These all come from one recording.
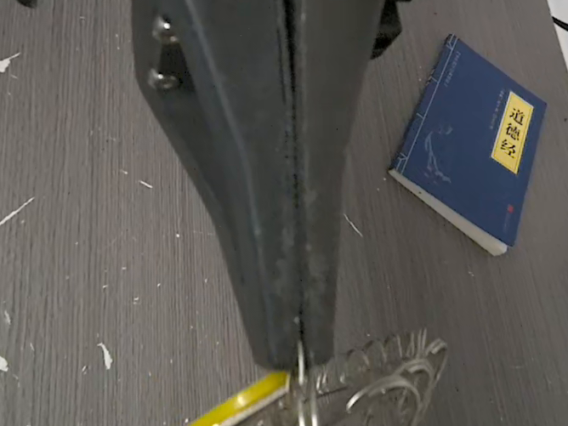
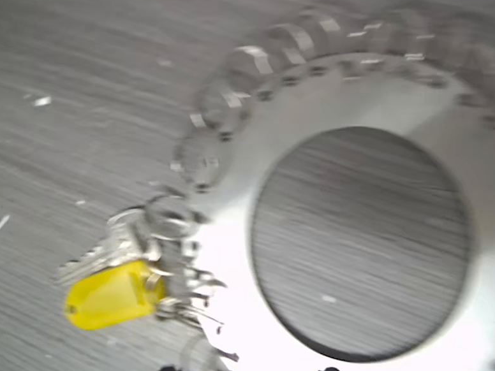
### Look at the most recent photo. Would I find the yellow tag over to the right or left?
Left

